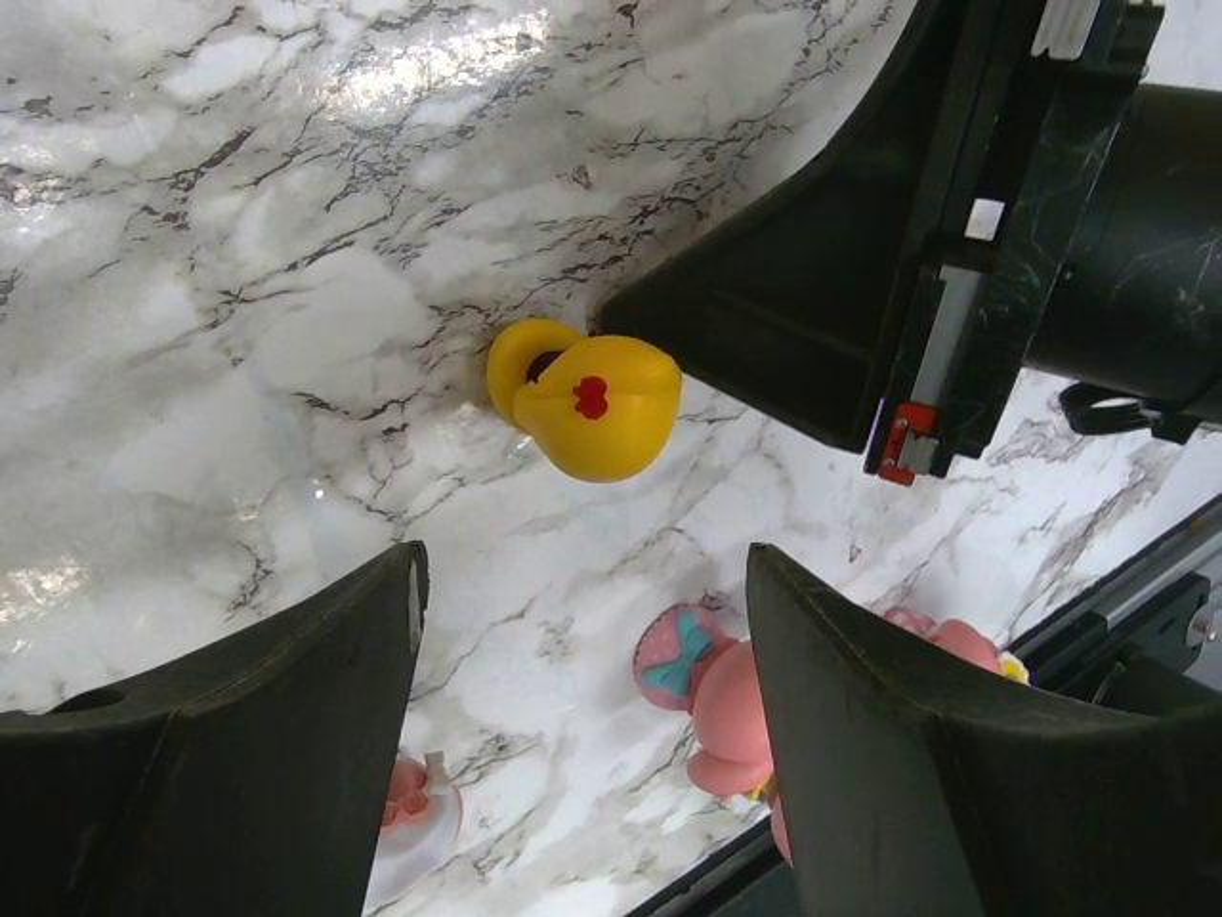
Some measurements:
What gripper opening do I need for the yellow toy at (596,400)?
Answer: 3.1 centimetres
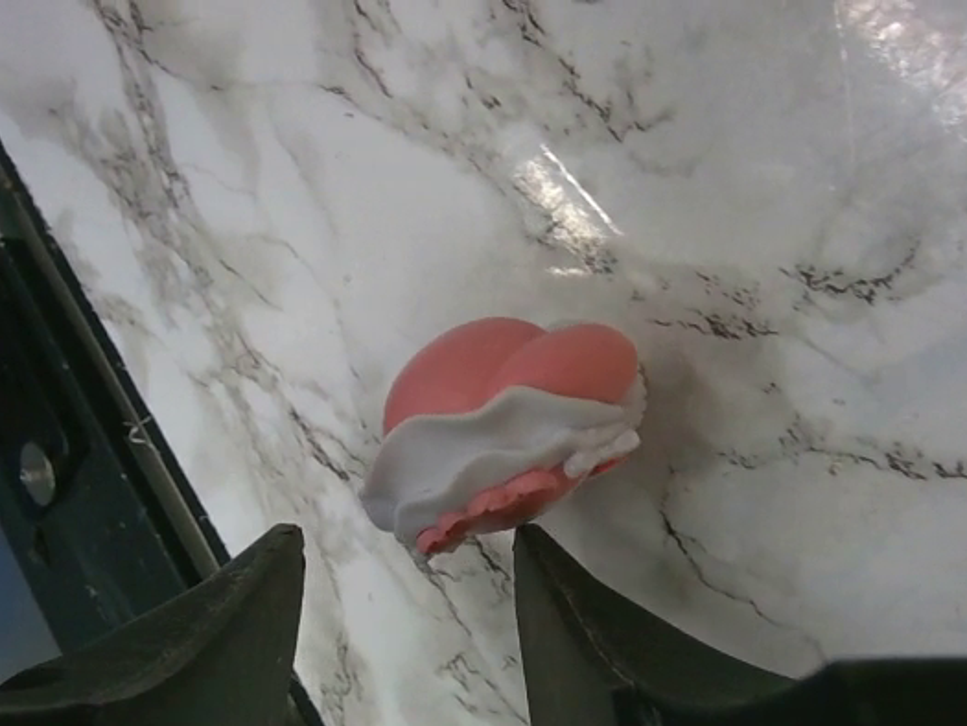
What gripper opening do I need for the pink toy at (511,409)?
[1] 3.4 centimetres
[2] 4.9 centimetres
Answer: 2
